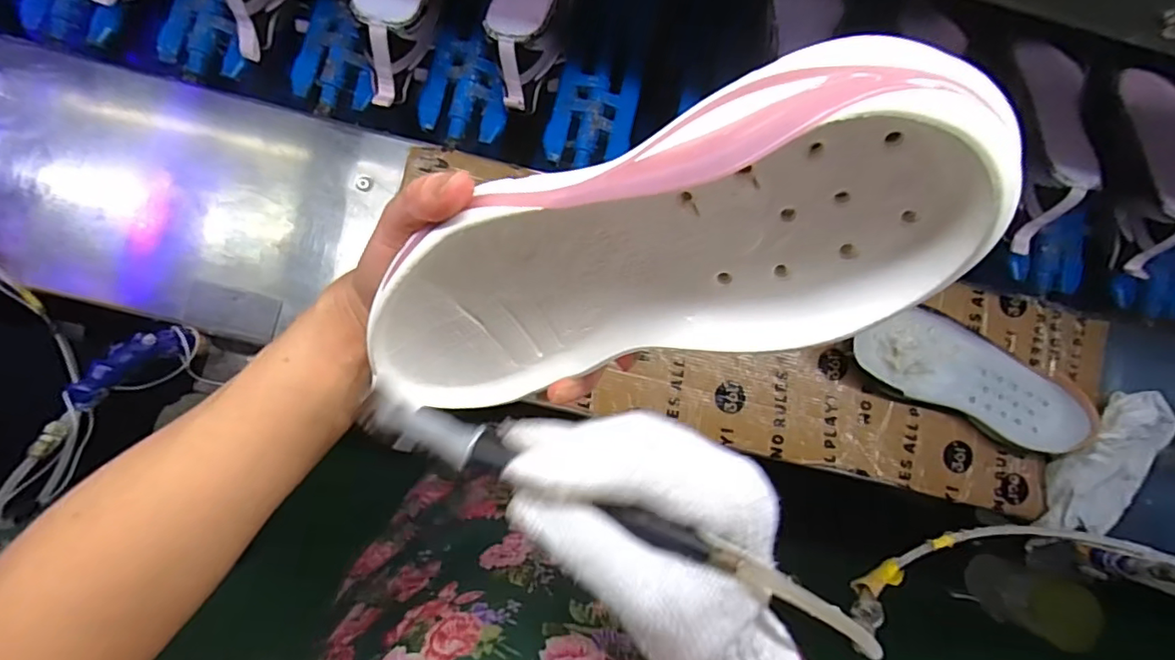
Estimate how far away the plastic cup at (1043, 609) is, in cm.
68.6
